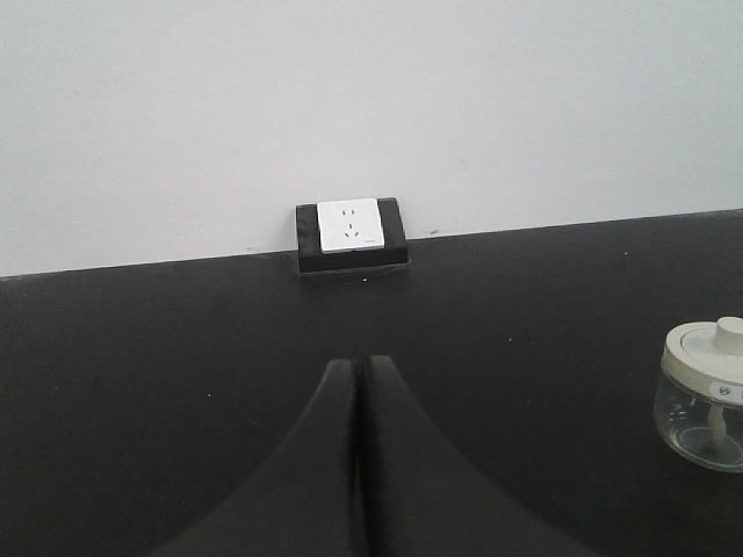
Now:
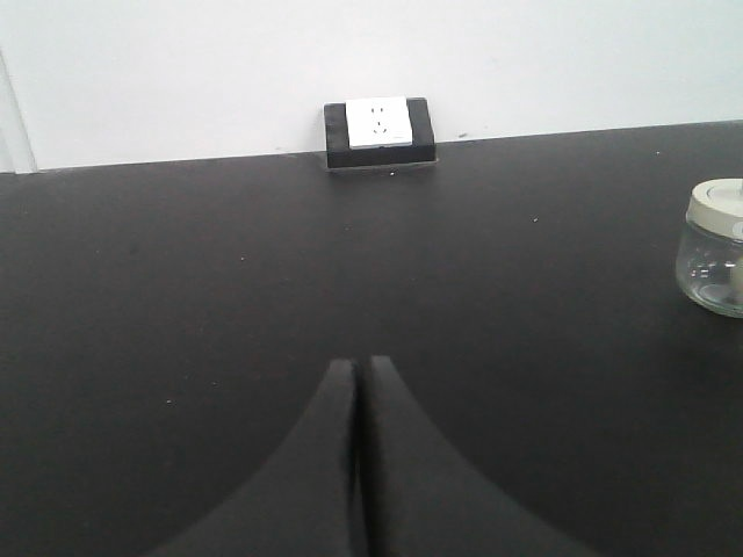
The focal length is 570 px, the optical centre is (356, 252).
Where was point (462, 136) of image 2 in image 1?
[434, 233]
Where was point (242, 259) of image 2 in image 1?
[210, 394]
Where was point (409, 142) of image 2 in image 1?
[381, 245]
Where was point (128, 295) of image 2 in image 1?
[87, 447]
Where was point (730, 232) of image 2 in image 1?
[707, 391]
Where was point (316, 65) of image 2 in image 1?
[287, 168]
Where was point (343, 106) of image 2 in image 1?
[314, 207]
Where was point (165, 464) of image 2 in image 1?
out of view
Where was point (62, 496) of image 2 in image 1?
out of view
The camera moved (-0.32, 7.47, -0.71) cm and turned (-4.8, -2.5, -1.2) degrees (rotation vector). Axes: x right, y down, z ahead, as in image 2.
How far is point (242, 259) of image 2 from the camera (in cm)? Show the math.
Match in image 1: (210, 394)
Lens distortion: small
Without the rotation = (210, 394) rotated by (4.8, 2.5, 1.2) degrees = (236, 340)
Parallax in y = 340 - 259 = 81 px
Pixels from centre = 340 - 252 = 88 px
Depth = (focal length · move down - pixels from centre · move ahead) / parallax = (570 · 7.47 - 88 · (-0.71)) / 81 = (4257.9 - (-62.48)) / 81 = 4320.38 / 81 = 53.3 cm
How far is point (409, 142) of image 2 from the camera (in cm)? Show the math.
Match in image 1: (381, 245)
Lens distortion: small
Without the rotation = (381, 245) rotated by (4.8, 2.5, 1.2) degrees = (407, 198)
Parallax in y = 198 - 142 = 56 px
Pixels from centre = 198 - 252 = -54 px
Depth = (focal length · move down - pixels from centre · move ahead) / parallax = (570 · 7.47 - (-54) · (-0.71)) / 56 = (4257.9 - 38.34) / 56 = 4219.56 / 56 = 75.3 cm
